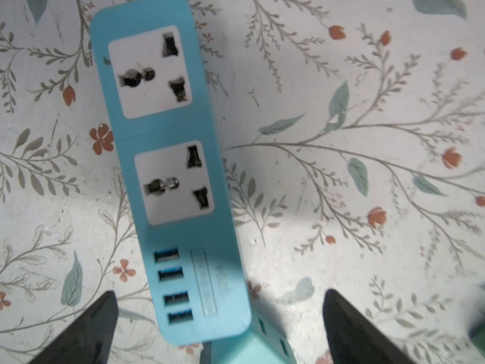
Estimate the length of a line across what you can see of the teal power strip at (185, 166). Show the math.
Actual span: about 4.8 cm
Edge pixels: (125, 180), (220, 159)
Apparent span = sqrt((220 - 125)^2 + (180 - 159)^2) = 97 px
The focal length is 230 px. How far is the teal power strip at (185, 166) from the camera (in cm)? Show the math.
Depth = focal length * actual span / apparent span = 230 * 4.8 / 97 = 11.4 cm
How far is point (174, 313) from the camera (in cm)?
12.0
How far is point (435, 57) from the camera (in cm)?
13.1
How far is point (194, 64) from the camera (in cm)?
10.6
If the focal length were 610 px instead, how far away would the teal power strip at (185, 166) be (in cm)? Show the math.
Depth = focal length * actual span / apparent span = 610 * 4.8 / 97 = 30.2 cm
